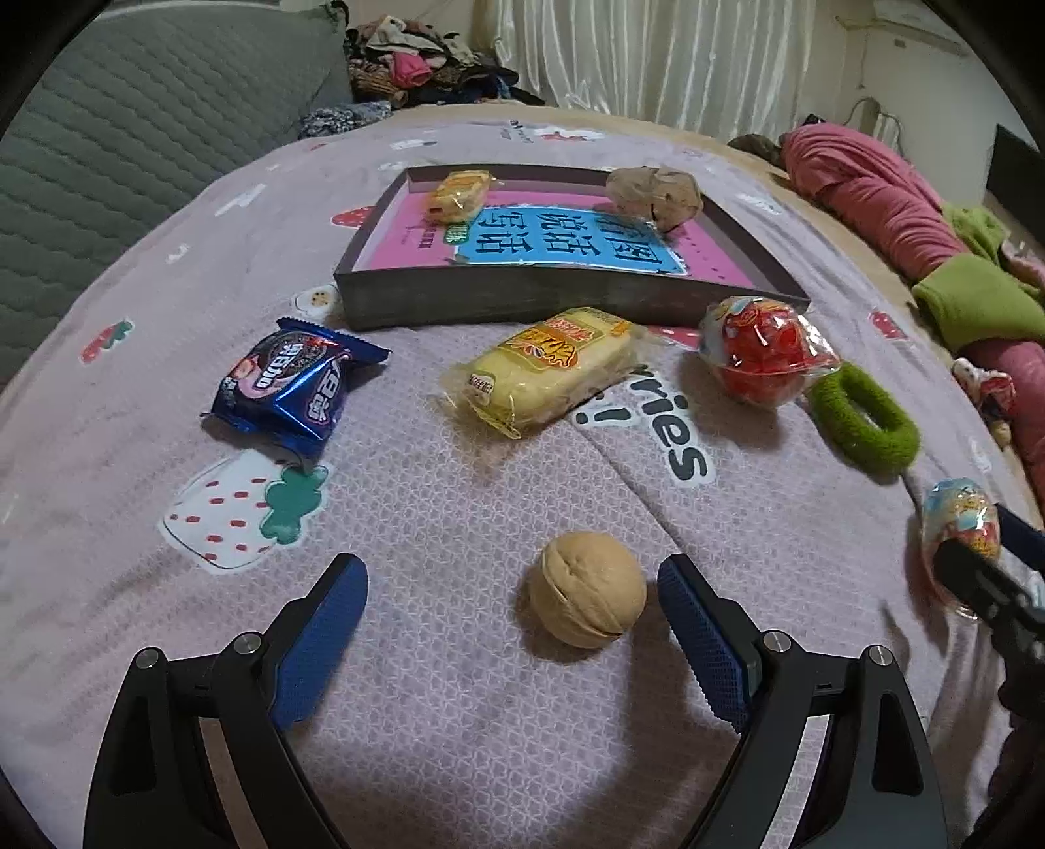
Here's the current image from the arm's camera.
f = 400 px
With y measured upward from the image's bottom edge, which of the wrapped red ball or the tan walnut comes first when sorting by y ascending? -> The tan walnut
If the picture were rotated 90 degrees to the right, would the yellow cake pack @ <546, 369> sit below or above the wrapped red ball? -> Above
If you're looking at the tan walnut in the image and want to look at the blue snack pack @ <298, 386> next, which way do you shift your gaze, right or left? -> Left
Suppose a detector swapped the horizontal pixel positions of the wrapped red ball and the tan walnut, with x growing rightward. Would the x-value it gives the wrapped red ball be too small or too large? -> Too small
If this photo were converted to a disparity image with closer points shown lighter, which would be darker, the tan walnut or the yellow cake pack @ <546, 369>? -> The yellow cake pack
Cropping steadily from the right border, which object starts losing pixels first: the blue snack pack @ <298, 386> or the yellow cake pack @ <546, 369>? -> The yellow cake pack
